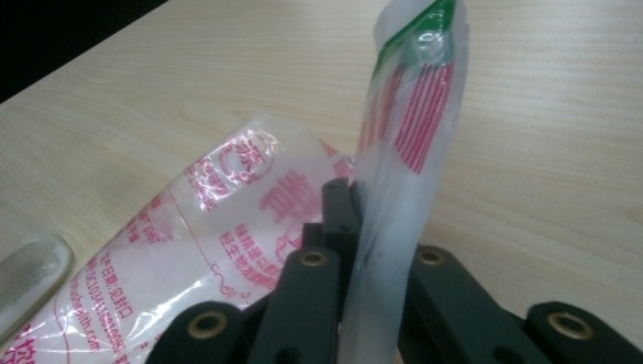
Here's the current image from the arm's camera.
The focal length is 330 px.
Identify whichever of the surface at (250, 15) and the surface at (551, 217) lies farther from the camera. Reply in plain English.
It's the surface at (250, 15).
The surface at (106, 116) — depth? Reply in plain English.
That's 30.7 cm.
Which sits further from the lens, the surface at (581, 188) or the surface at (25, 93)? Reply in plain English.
The surface at (25, 93), it's more distant.
